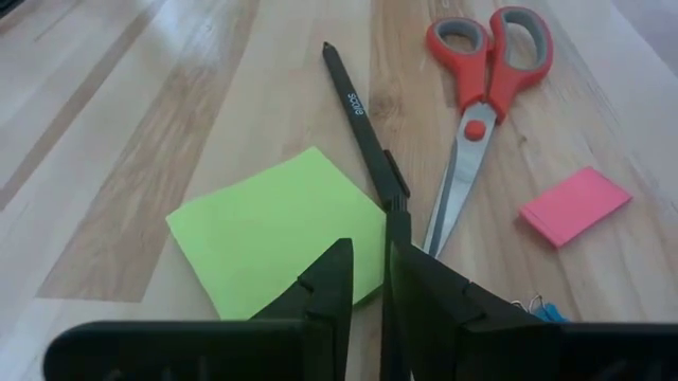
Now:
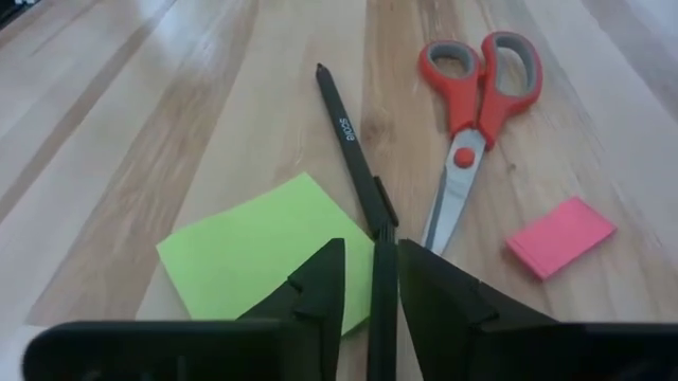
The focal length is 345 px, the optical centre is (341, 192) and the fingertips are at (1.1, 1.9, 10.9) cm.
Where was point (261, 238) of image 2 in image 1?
[271, 210]
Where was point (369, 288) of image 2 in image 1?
[382, 257]
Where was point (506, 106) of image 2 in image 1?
[516, 80]
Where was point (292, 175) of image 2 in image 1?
[301, 149]
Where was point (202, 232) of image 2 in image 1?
[212, 203]
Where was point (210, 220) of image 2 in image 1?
[220, 192]
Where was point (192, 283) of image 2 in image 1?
[204, 252]
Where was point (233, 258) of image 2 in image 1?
[244, 229]
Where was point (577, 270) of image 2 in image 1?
[592, 238]
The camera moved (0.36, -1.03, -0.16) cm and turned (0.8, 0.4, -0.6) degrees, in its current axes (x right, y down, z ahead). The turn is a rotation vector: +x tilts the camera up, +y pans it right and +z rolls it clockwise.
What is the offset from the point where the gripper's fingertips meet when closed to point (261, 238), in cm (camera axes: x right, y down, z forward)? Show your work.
Same point in image 1: (271, 210)
Lens distortion: small
With the camera's turn undone = (271, 210) rotated by (-0.8, -0.4, 0.6) degrees = (268, 214)
Shift in y = 214 − 238 = -24 px
Pixels from centre = 214 − 192 = 22 px
Depth = (focal length × move down − pixels from centre × move ahead) / shift = (345 × (-1.03) − 22 × (-0.16)) / (-24) = (-355.35 − (-3.52)) / (-24) = -351.83 / (-24) = 14.7 cm
Right of the camera = (x − centre x) × depth / focal length = (261 − 341) × 14.7 / 345 = -3.4 cm
Down from the camera = (y − centre y) × depth / focal length = (238 − 192) × 14.7 / 345 = 2.0 cm
Offset = (right, down, depth) − fingertips = (-3.4, 2.0, 14.7) − (1.1, 1.9, 10.9) = (-4.5, 0.1, 3.8) cm
If I closed now, would that point be between the fingertips? no
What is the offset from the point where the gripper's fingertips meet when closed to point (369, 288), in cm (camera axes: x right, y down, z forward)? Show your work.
Same point in image 1: (382, 257)
Lens distortion: small
With the camera's turn undone = (382, 257) rotated by (-0.8, -0.4, 0.6) degrees = (379, 262)
Shift in y = 262 − 288 = -26 px
Pixels from centre = 262 − 192 = 70 px
Depth = (focal length × move down − pixels from centre × move ahead) / shift = (345 × (-1.03) − 70 × (-0.16)) / (-26) = (-355.35 − (-11.2)) / (-26) = -344.15 / (-26) = 13.2 cm
Right of the camera = (x − centre x) × depth / focal length = (369 − 341) × 13.2 / 345 = 1.1 cm
Down from the camera = (y − centre y) × depth / focal length = (288 − 192) × 13.2 / 345 = 3.7 cm
Offset = (right, down, depth) − fingertips = (1.1, 3.7, 13.2) − (1.1, 1.9, 10.9) = (0.0, 1.8, 2.3) cm
If I closed now, would that point be between the fingertips? no
